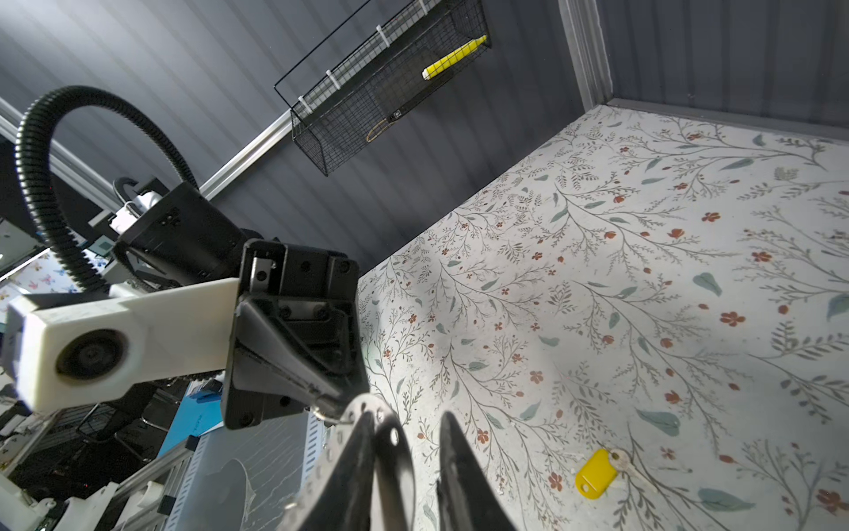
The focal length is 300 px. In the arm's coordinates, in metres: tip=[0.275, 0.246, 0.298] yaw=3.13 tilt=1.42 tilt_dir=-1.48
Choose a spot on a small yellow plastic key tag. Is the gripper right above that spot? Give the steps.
Small yellow plastic key tag: pixel (597, 474)
Spot straight below the gripper: (405, 428)
Gap right in the picture: about 0.035 m
Gap up in the picture: about 0.063 m (measured parallel to the ground, though from here the point appears below the landing spot)
Picture right, in the arm's axes = (cos(yaw), sin(yaw)) = (cos(3.13), sin(3.13)) = (-1.000, 0.012)
Picture up, in the arm's axes = (-sin(yaw), cos(yaw)) = (-0.012, -1.000)
Move = gap right * picture right + gap up * picture up = 0.035 * (-1.000, 0.012) + 0.063 * (-0.012, -1.000) = (-0.036, -0.063) m
Goal = tip + move = (0.275, 0.246) + (-0.036, -0.063) = (0.239, 0.183) m
Length of the move = sqrt((-0.036)^2 + (-0.063)^2) = 0.073 m
Lined up (within 0.02 m)? 0.073 >= 0.02, so no
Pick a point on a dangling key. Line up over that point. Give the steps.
Dangling key: pixel (620, 459)
Spot straight below the gripper: (405, 428)
Gap right in the picture: about 0.059 m
Gap up in the picture: about 0.071 m (measured parallel to the ground, though from here the point appears below the landing spot)
Picture right, in the arm's axes = (cos(yaw), sin(yaw)) = (cos(3.13), sin(3.13)) = (-1.000, 0.012)
Picture up, in the arm's axes = (-sin(yaw), cos(yaw)) = (-0.012, -1.000)
Move = gap right * picture right + gap up * picture up = 0.059 * (-1.000, 0.012) + 0.071 * (-0.012, -1.000) = (-0.060, -0.070) m
Goal = tip + move = (0.275, 0.246) + (-0.060, -0.070) = (0.215, 0.176) m
Length of the move = sqrt((-0.060)^2 + (-0.070)^2) = 0.092 m
Lined up before the move (within 0.02 m)? 0.092 >= 0.02, so no
